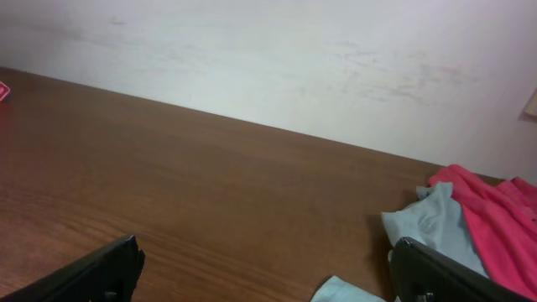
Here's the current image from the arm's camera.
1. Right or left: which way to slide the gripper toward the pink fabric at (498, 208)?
Right.
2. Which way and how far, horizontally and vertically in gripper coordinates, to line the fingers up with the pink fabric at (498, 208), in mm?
To line the gripper up with the pink fabric at (498, 208) in its own frame, it should move 325 millimetres right and 160 millimetres down.
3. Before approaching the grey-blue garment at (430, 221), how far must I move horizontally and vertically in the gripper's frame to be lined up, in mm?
The gripper should go 214 millimetres right and 162 millimetres down.
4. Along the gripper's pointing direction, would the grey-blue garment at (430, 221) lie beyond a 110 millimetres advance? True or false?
true
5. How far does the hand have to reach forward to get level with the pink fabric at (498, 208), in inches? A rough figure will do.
Around 9 inches to go.
